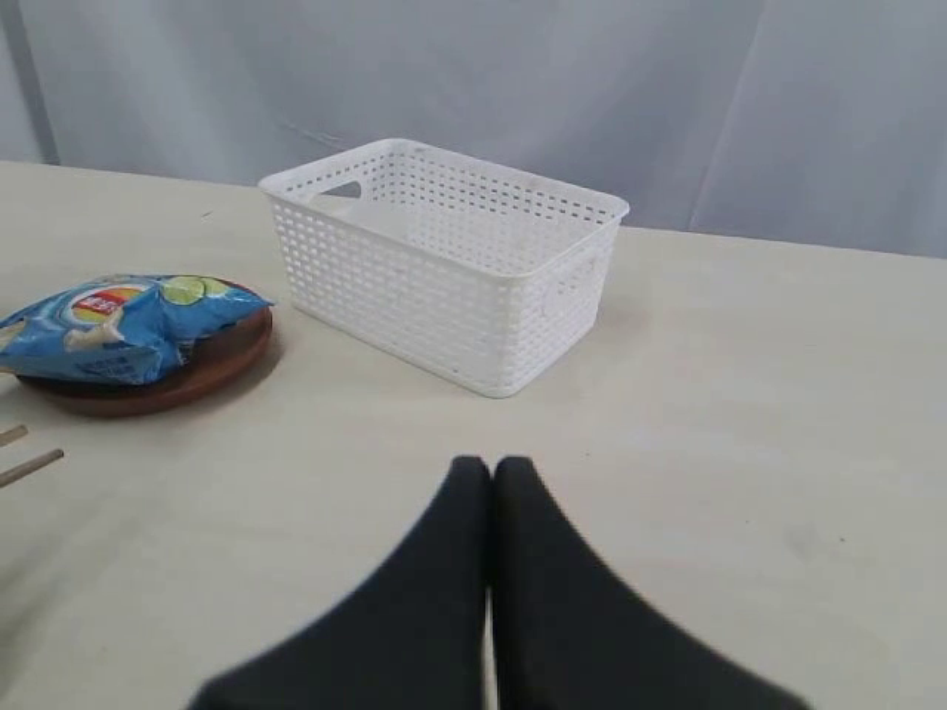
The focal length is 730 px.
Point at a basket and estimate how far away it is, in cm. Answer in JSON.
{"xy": [465, 265], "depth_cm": 40.0}
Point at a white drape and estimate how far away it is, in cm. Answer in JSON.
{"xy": [777, 119], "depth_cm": 94.1}
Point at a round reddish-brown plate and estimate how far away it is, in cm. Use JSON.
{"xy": [228, 354], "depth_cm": 44.9}
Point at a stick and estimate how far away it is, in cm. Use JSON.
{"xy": [34, 465], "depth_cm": 37.6}
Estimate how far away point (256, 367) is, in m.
0.468
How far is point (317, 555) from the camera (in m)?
0.340
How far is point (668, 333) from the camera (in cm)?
53.1
